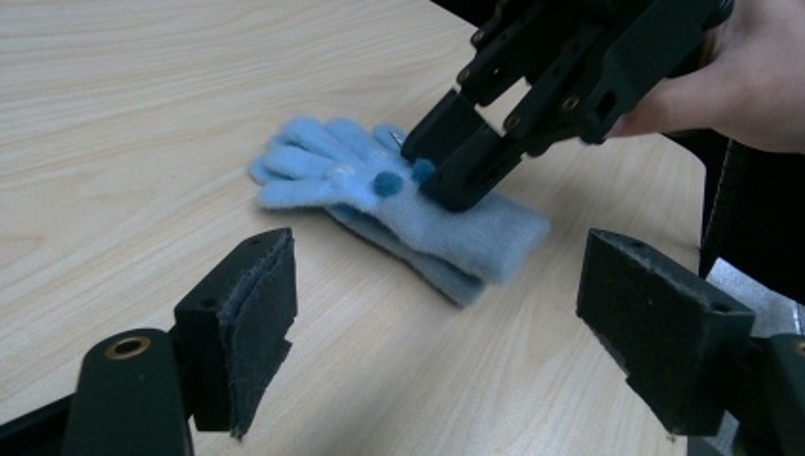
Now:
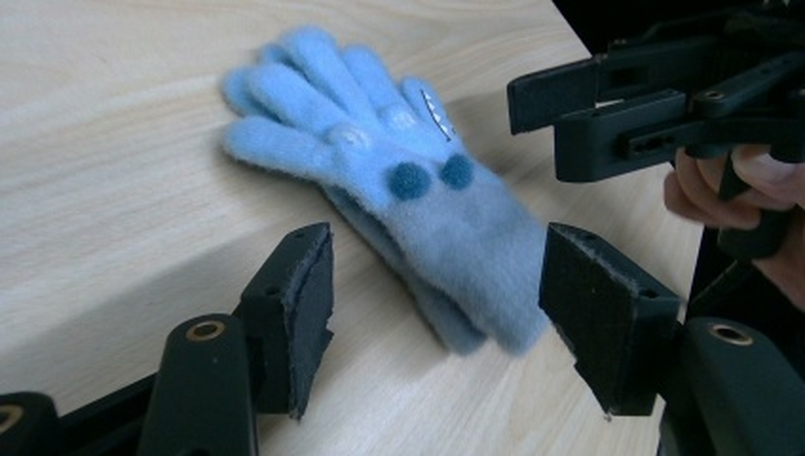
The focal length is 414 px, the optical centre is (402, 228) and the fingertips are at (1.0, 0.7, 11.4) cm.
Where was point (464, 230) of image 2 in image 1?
[438, 208]
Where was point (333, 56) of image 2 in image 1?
[319, 130]
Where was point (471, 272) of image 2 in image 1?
[449, 233]
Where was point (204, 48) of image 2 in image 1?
[232, 152]
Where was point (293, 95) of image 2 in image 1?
[296, 160]
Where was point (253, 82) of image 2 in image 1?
[268, 160]
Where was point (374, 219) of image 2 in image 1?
[370, 217]
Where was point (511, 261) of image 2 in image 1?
[479, 220]
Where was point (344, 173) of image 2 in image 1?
[341, 192]
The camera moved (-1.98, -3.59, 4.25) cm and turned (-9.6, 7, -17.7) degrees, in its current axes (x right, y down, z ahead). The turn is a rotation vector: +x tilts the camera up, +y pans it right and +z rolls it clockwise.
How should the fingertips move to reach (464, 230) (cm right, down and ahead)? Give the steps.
Match in image 1: (438, 208)
Lens distortion: small
Without the rotation = (438, 208) rotated by (9.6, -7, 17.7) degrees = (403, 143)
Shift in y = 143 - 230 = -87 px
Pixels from centre = 143 - 228 = -85 px
Depth = (focal length * move down - pixels from centre * move ahead) / shift = (414 * (-3.59) - (-85) * 4.25) / (-87) = (-1486.26 - (-361.25)) / (-87) = -1125.01 / (-87) = 12.9 cm
Right of the camera = (x - centre x) * depth / focal length = (464 - 402) * 12.9 / 414 = 1.9 cm
Down from the camera = (y - centre y) * depth / focal length = (230 - 228) * 12.9 / 414 = 0.1 cm
From the fingertips = (right, down, depth) - fingertips = (1.9, 0.1, 12.9) - (1.0, 0.7, 11.4) = (0.9, -0.6, 1.5) cm
Between the fingers? no
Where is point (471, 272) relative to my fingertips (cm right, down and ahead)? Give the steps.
Match in image 1: (449, 233)
Lens distortion: small
Without the rotation = (449, 233) rotated by (9.6, -7, 17.7) degrees = (406, 171)
Shift in y = 171 - 272 = -101 px
Pixels from centre = 171 - 228 = -57 px
Depth = (focal length * move down - pixels from centre * move ahead) / shift = (414 * (-3.59) - (-57) * 4.25) / (-101) = (-1486.26 - (-242.25)) / (-101) = -1244.01 / (-101) = 12.3 cm
Right of the camera = (x - centre x) * depth / focal length = (471 - 402) * 12.3 / 414 = 2.1 cm
Down from the camera = (y - centre y) * depth / focal length = (272 - 228) * 12.3 / 414 = 1.3 cm
From the fingertips = (right, down, depth) - fingertips = (2.1, 1.3, 12.3) - (1.0, 0.7, 11.4) = (1.1, 0.6, 0.9) cm
Between the fingers? maybe
